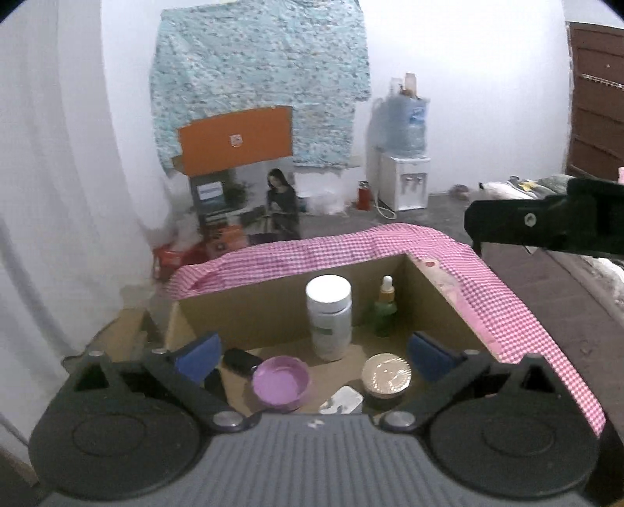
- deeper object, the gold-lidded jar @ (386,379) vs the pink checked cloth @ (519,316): The pink checked cloth.
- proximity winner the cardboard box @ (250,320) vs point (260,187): The cardboard box @ (250,320).
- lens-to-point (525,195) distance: 0.6 m.
